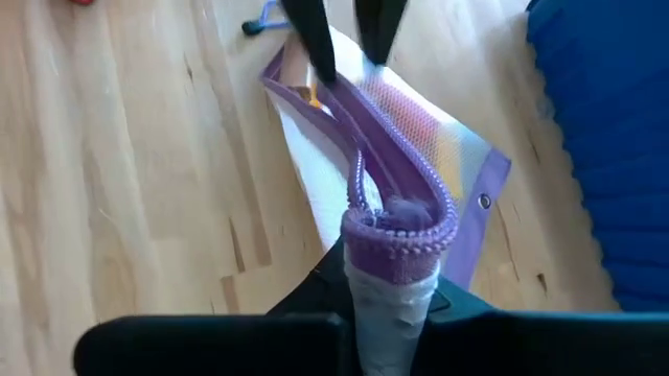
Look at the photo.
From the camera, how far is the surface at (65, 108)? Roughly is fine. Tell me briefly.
Maybe 27 centimetres.
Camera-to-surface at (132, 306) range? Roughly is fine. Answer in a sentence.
The surface at (132, 306) sits about 25 centimetres away.
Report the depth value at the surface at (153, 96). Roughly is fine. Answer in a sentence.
I'd estimate 28 centimetres.
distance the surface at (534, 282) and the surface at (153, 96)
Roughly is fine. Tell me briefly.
roughly 39 centimetres
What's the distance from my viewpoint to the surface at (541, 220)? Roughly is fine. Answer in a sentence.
Its depth is about 34 centimetres.
